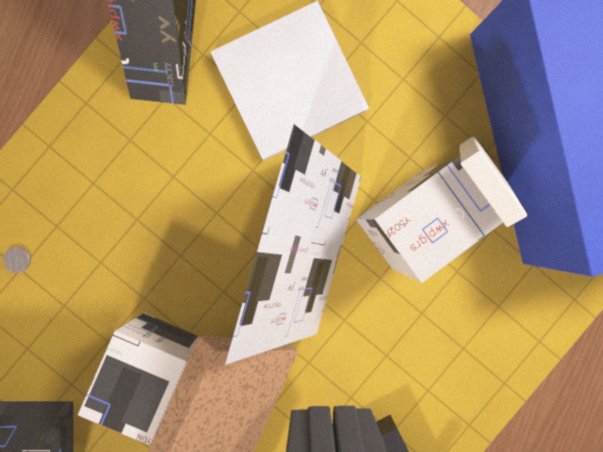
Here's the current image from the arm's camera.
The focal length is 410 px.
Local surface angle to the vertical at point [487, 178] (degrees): 63
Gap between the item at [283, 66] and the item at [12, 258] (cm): 18.2
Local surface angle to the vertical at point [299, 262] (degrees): 27
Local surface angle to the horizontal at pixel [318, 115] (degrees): 0
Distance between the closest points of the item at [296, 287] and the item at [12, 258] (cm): 16.1
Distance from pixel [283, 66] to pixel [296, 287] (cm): 15.7
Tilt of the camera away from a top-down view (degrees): 2
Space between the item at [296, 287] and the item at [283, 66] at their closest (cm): 0.6
